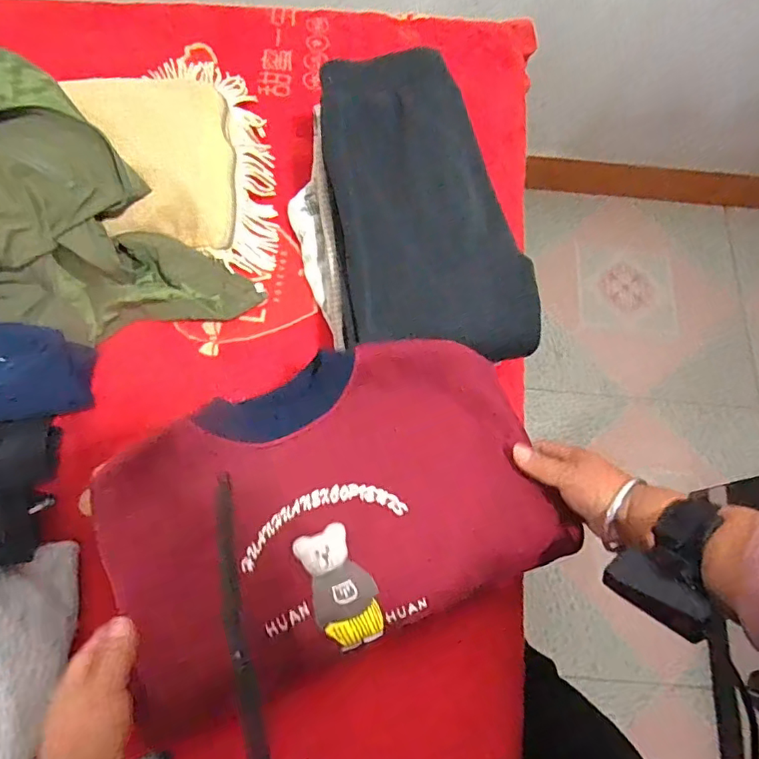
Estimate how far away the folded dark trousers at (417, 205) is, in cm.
54.8
